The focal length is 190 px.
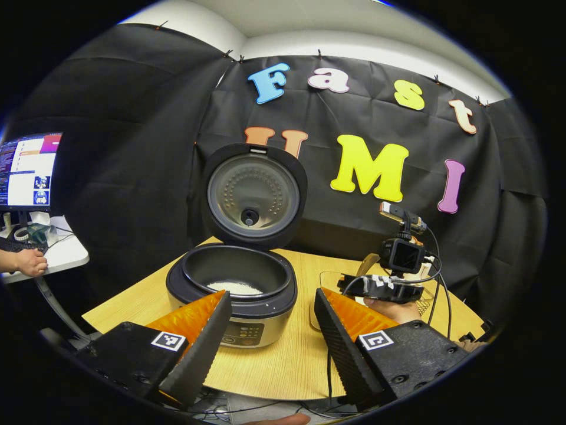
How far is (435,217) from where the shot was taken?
0.66 metres

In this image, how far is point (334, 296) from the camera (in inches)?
4.99

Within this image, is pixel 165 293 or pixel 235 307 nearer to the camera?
pixel 235 307

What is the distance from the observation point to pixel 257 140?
83.3cm

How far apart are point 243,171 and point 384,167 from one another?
63.6cm

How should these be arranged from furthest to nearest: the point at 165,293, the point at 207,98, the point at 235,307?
the point at 207,98 > the point at 165,293 > the point at 235,307

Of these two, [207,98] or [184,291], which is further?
[207,98]

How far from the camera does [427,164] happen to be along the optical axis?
0.64 metres

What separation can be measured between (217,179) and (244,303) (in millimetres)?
259

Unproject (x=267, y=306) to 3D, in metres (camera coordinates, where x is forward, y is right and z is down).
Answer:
(0.212, -0.018, 0.136)

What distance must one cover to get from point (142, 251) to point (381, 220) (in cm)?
114.9

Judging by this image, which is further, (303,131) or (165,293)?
(303,131)

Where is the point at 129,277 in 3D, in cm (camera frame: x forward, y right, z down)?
(67.9, -80.2, 38.4)

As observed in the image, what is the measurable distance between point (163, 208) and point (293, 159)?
0.77 meters

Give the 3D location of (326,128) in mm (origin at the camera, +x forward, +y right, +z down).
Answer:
(754, 201, -430)

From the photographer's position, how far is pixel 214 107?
838 mm

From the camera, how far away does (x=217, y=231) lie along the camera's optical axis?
0.38 meters

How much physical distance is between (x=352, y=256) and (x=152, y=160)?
1067mm

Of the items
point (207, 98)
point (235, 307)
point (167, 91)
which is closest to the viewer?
point (235, 307)

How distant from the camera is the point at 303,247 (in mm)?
838

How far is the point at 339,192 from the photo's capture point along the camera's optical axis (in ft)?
2.52

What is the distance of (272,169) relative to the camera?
0.34m

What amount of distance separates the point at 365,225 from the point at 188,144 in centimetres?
96.2
